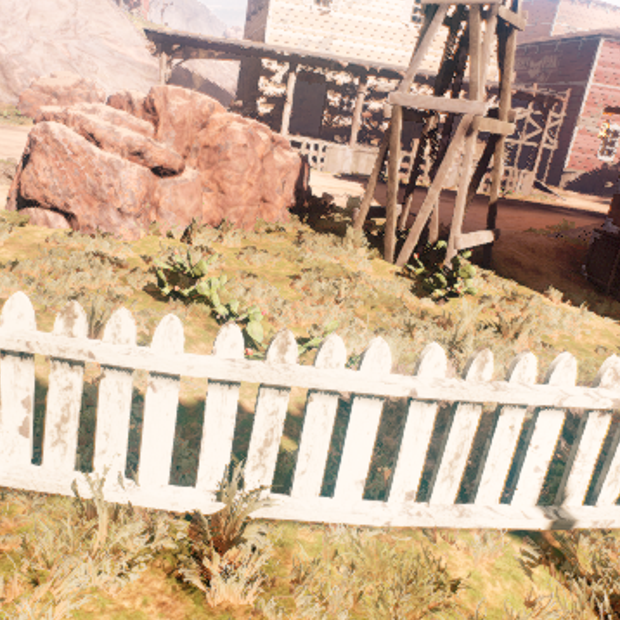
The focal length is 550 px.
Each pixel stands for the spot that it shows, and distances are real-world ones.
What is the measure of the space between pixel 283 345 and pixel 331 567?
3.65 feet

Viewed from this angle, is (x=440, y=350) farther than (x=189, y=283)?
No

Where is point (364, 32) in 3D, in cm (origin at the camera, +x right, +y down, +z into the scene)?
(214, -1110, 2134)

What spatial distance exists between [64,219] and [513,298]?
617 centimetres

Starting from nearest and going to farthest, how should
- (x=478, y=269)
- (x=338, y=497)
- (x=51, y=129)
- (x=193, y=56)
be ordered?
1. (x=338, y=497)
2. (x=51, y=129)
3. (x=478, y=269)
4. (x=193, y=56)

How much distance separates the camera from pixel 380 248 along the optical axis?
347 inches

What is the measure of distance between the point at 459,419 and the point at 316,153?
17052mm

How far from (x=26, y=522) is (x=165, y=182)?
584cm

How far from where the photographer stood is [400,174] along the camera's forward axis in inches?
783

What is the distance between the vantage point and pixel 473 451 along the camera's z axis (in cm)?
347

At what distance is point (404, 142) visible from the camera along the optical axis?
22.0m

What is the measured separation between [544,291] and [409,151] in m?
14.9

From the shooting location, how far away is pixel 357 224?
8.69m

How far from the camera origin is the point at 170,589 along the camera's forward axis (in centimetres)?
252

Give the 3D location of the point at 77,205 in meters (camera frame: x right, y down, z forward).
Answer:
(-3.13, -1.41, 7.06)

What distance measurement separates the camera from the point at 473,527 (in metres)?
3.10

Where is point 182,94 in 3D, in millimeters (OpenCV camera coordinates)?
(-1904, -3225, 7836)

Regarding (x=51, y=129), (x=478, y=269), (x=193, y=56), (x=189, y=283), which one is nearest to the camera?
(x=189, y=283)

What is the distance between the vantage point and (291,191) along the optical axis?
10226 millimetres

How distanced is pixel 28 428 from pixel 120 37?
34.5m

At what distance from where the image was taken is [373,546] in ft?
9.96

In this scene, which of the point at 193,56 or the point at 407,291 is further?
the point at 193,56

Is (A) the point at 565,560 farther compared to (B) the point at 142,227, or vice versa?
(B) the point at 142,227
